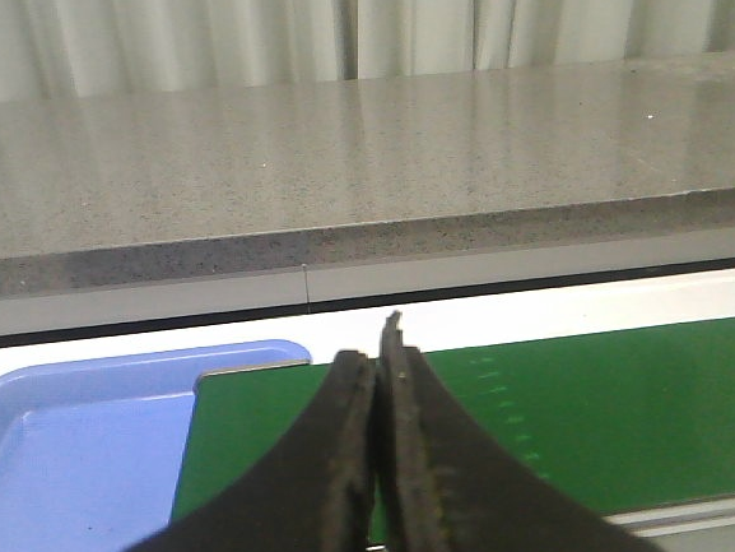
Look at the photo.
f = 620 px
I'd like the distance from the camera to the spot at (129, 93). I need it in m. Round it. The depth is 1.15 m.
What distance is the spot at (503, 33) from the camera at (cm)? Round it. 114 cm, roughly.
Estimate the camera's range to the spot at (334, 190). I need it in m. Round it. The camera is 0.67 m from the spot at (334, 190).
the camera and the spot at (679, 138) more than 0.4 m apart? yep
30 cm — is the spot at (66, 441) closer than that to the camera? nope
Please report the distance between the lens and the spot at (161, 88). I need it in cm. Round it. Roughly 113 cm.
